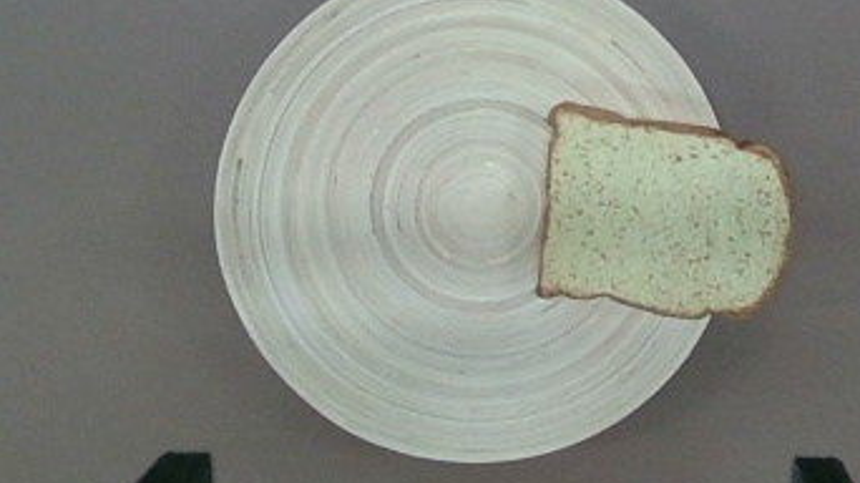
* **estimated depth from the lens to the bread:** 55.2 centimetres
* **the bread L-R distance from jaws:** Right by 6.4 centimetres
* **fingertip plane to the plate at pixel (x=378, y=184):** 41.7 centimetres
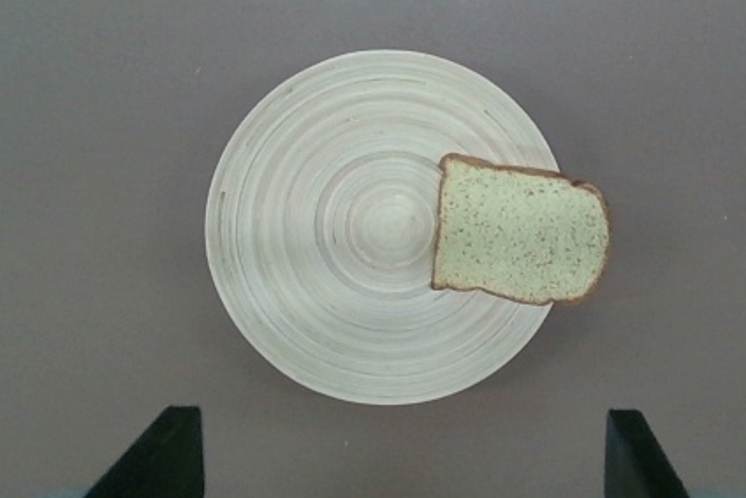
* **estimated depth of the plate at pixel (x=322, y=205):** 58.0 centimetres
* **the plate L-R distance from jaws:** Left by 9.9 centimetres
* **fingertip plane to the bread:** 38.5 centimetres
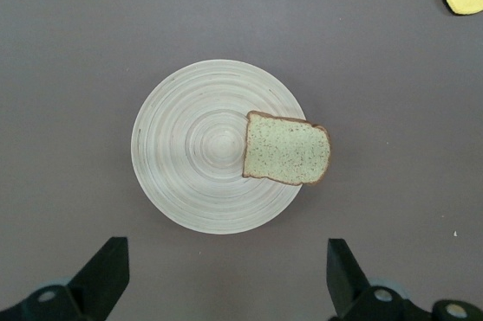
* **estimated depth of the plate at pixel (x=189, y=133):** 57.9 centimetres
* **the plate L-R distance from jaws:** Left by 9.6 centimetres
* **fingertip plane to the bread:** 38.5 centimetres
